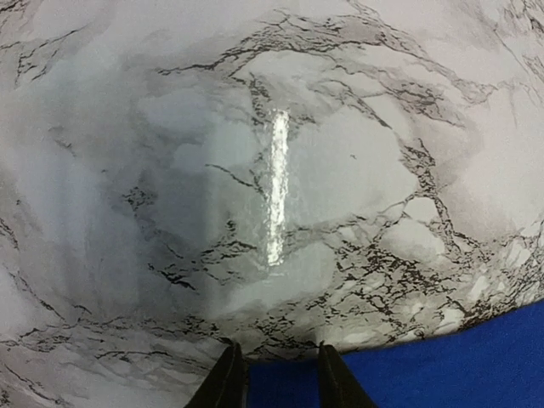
the depth at point <311, 286>? Tell me briefly.
Answer: Depth: 0.099 metres.
How distant is point <421, 240> from point <298, 178>? Tell me briefly.
Answer: ~0.058 metres
Report the depth value at point <387, 138>. Tell me briefly.
Answer: About 0.100 metres.
distance from point <311, 286> to point <262, 14>? Tell me briefly.
Answer: I'd say 0.100 metres.
Give me the depth of point <298, 178>. Tell me briefly.
Answer: Depth: 0.095 metres.
